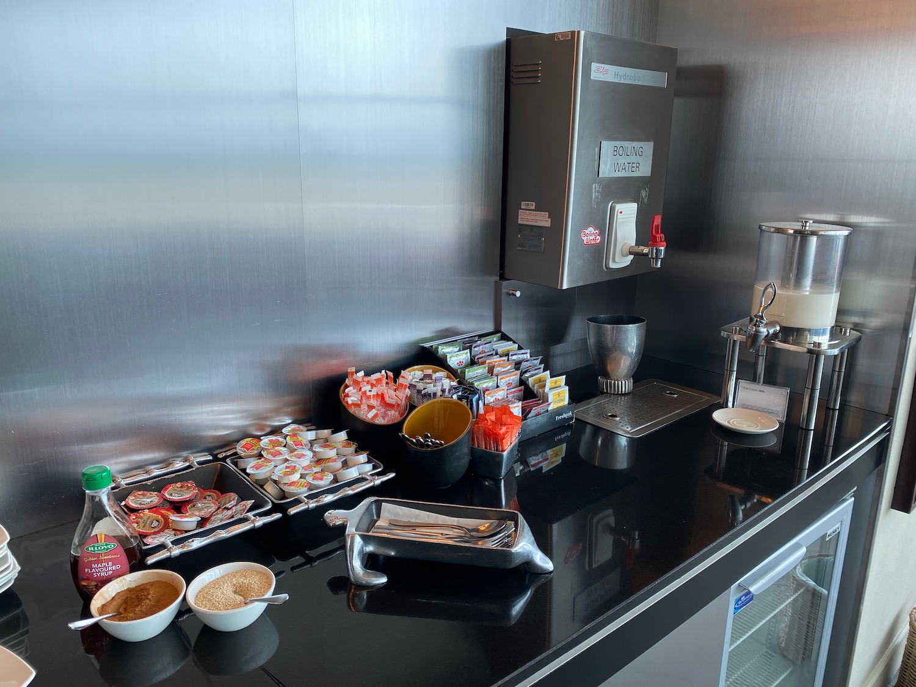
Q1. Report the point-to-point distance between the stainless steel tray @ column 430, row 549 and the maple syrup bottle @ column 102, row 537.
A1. 0.46 meters.

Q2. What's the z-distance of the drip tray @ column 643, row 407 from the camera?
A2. 2.07 meters.

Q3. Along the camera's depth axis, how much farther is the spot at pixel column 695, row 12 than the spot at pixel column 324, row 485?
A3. 0.63 meters.

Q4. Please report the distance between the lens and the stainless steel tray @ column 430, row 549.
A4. 1.45 meters.

